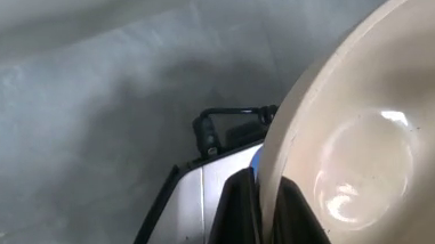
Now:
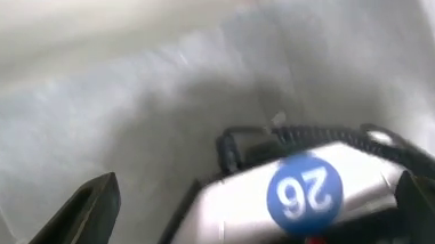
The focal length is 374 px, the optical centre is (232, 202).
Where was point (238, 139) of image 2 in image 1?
[216, 121]
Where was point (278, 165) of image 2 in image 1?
[257, 149]
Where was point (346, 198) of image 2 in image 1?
hidden
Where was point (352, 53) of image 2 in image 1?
[333, 28]
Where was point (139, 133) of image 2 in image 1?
[116, 120]
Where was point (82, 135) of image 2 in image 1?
[56, 123]
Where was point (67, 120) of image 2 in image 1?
[39, 108]
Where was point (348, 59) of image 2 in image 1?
[330, 36]
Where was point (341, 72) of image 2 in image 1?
[323, 49]
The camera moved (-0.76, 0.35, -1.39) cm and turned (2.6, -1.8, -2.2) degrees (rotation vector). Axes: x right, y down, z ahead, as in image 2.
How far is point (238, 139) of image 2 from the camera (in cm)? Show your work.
In image 1: (216, 121)
Lens distortion: small
Without the rotation = (216, 121) rotated by (-2.6, 1.8, 2.2) degrees = (231, 138)
Disparity in x = 231 - 238 = -7 px, too small to triangulate
Depth by eye ≈ 46.2 cm
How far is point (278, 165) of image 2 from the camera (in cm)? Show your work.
In image 1: (257, 149)
Lens distortion: small
Without the rotation = (257, 149) rotated by (-2.6, 1.8, 2.2) degrees = (270, 167)
Disparity in x = 270 - 278 = -8 px, too small to triangulate
Depth by eye ≈ 43.2 cm
